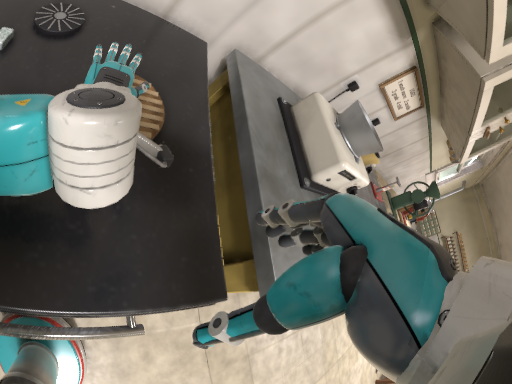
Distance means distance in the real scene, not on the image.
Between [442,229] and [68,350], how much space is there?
20.081ft

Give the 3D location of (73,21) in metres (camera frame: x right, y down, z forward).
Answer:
(-0.302, -0.282, 0.205)

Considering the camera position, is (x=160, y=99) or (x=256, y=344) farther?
(x=256, y=344)

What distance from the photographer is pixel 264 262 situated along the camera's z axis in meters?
0.347

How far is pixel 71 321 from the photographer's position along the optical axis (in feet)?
1.974

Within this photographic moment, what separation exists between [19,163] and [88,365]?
1072 millimetres

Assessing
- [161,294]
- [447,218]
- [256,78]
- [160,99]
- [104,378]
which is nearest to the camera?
[161,294]

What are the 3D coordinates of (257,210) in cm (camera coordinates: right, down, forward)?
(0.3, 3.1, 37.6)

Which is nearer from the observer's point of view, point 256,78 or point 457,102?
point 256,78

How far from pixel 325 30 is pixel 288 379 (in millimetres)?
2064

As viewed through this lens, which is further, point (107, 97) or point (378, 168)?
point (378, 168)

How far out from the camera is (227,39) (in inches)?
20.77

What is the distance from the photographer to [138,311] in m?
0.196

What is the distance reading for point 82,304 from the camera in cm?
15.5

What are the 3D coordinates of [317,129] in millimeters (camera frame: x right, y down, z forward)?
(145, -147, 503)

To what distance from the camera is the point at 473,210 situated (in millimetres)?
3435

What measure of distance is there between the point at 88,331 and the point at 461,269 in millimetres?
6102

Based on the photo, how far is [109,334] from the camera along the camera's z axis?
0.259m

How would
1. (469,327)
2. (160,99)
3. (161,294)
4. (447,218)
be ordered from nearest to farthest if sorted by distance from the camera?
(469,327), (161,294), (160,99), (447,218)

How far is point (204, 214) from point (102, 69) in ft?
0.747

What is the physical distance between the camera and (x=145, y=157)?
271 millimetres

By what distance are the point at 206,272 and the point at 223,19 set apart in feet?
1.926

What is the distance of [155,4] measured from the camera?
375mm
